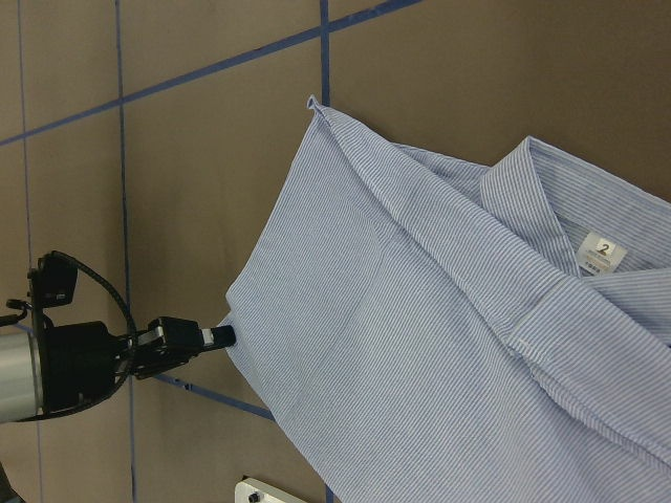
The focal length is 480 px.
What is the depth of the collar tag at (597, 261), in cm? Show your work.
Actual span ≈ 2.5 cm
Edge pixels: (591, 274), (608, 240)
Apparent span = √((608 - 591)² + (274 - 240)²) = 38 px
Distance = focal length · actual span / apparent span = 480 · 2.5 / 38 = 31.6 cm
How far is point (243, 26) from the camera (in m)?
0.530
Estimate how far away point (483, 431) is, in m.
0.365
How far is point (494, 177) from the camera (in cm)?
35.0
